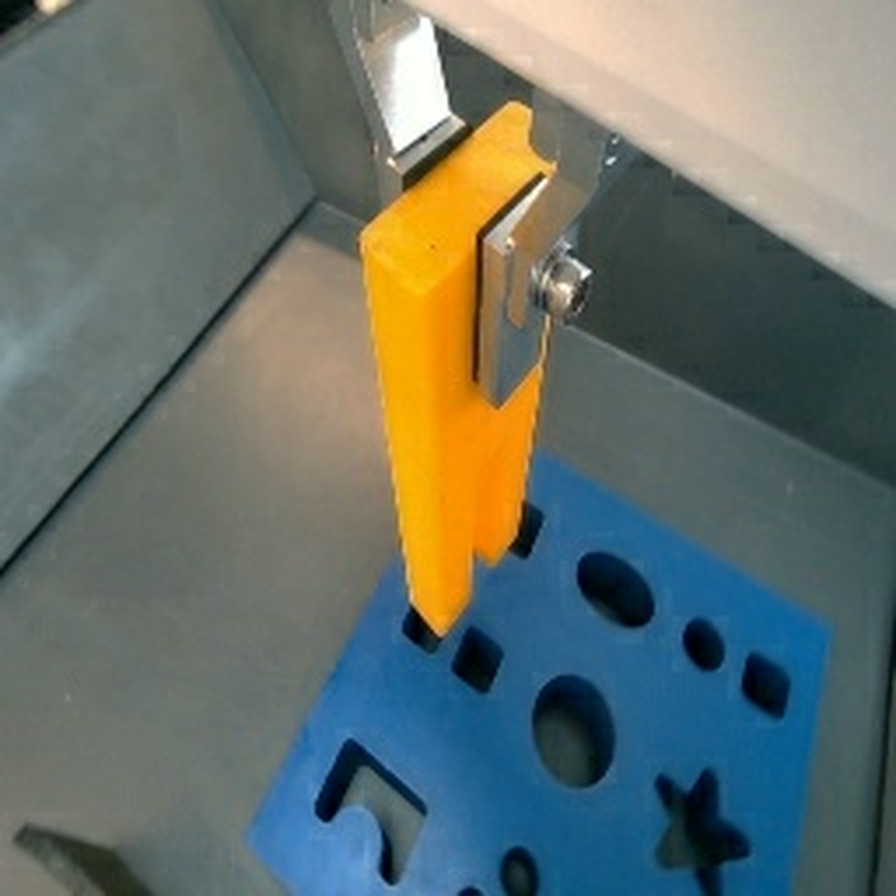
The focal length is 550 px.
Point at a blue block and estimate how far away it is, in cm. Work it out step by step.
Pixel: (691, 687)
Edges: (334, 675), (820, 675)
Size in the image = 820 − 334 = 486 px
Physical size ≈ 26.1 cm
Distance = focal length × physical size ÷ size in the image = 550 × 26.1 ÷ 486 = 29.5 cm
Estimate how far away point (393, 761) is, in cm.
27.8
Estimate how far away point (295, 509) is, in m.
0.400
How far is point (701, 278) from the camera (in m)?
0.397
